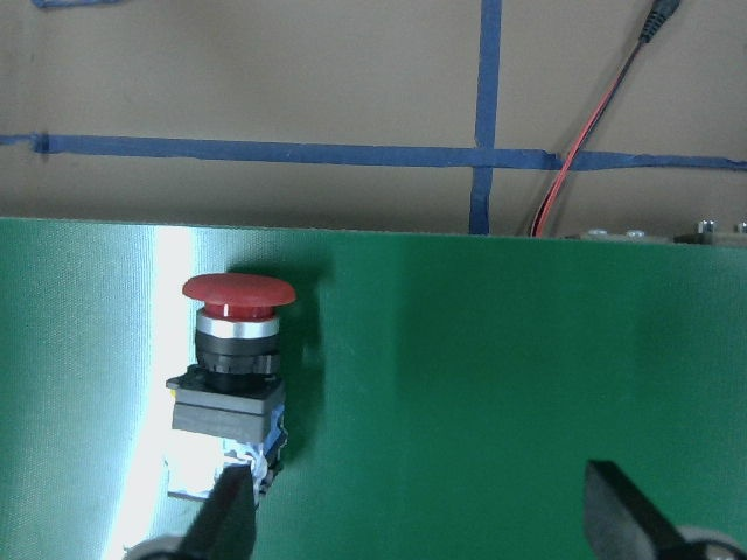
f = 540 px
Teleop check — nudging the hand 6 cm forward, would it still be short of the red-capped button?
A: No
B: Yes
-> A
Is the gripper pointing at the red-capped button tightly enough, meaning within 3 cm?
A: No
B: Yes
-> A
